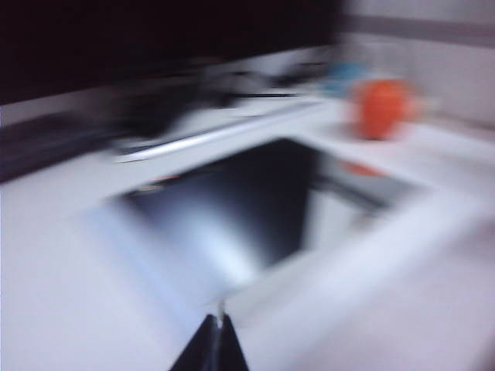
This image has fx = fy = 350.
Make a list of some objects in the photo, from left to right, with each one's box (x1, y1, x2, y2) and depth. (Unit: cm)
- black monitor: [0, 0, 343, 104]; 35.0 cm
- black plastic object: [0, 113, 107, 182]; 38.4 cm
- blue object: [323, 62, 367, 97]; 63.7 cm
- orange cup: [356, 79, 411, 140]; 40.2 cm

